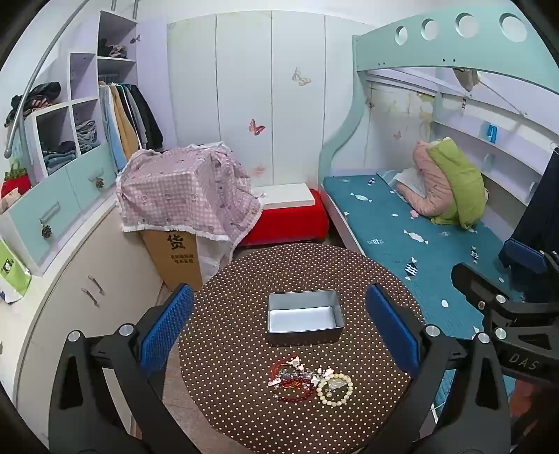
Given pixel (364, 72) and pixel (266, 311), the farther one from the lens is pixel (364, 72).
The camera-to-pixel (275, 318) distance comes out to 42.5cm.
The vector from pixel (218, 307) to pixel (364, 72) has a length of 170.8cm.
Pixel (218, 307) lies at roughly 45.2cm from the camera.
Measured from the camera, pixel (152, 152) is 116.6cm away.
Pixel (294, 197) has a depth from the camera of 152.3cm.
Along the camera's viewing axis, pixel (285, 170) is 164.6cm out.
